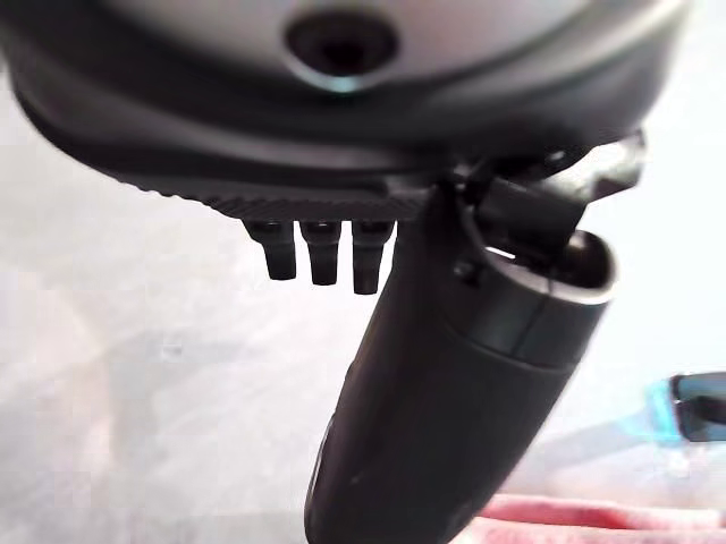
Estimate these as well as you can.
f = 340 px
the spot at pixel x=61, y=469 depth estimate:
40.2cm.
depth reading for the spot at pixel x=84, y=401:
40.7cm.
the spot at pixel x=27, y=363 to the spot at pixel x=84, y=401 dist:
8.8cm.
